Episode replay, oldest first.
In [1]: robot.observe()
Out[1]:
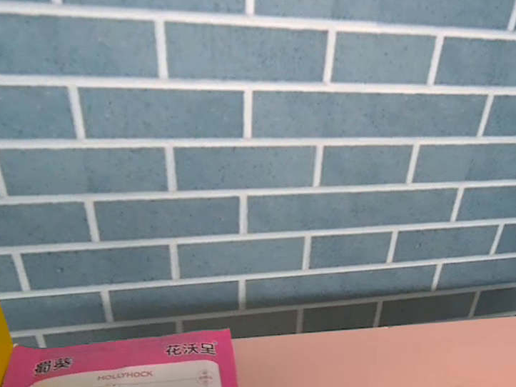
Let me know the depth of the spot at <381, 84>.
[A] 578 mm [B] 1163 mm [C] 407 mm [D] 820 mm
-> C
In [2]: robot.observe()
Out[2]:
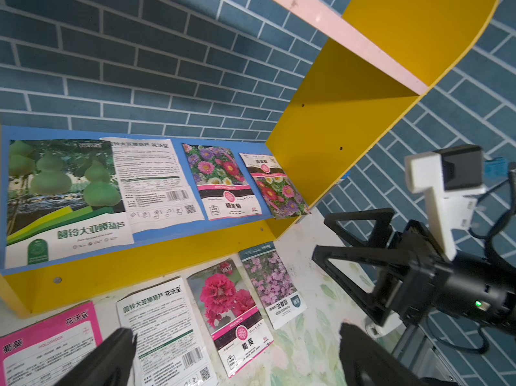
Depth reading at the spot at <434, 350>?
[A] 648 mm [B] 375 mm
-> A
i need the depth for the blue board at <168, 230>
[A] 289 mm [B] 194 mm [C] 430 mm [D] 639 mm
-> A
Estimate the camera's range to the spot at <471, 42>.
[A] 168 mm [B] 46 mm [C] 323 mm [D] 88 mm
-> C
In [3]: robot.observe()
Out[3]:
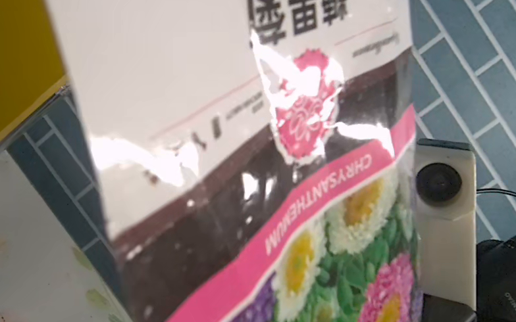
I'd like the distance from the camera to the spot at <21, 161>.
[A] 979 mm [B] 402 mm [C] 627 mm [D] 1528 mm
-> C
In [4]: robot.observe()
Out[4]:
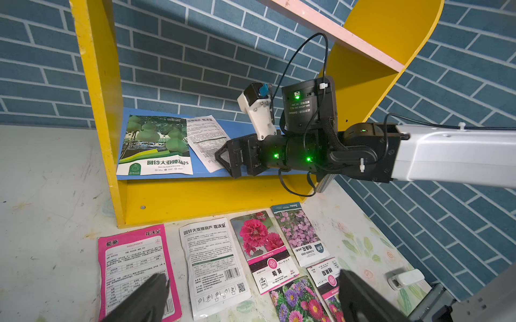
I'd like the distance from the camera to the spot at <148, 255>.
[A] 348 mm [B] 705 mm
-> A
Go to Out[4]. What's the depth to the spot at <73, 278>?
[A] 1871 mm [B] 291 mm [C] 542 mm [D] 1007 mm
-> B
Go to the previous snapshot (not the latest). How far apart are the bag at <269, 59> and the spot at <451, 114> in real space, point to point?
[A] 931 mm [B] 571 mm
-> B
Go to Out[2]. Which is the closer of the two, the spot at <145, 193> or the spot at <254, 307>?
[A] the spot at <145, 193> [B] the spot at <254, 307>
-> A
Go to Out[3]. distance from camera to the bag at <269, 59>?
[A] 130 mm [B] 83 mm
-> B
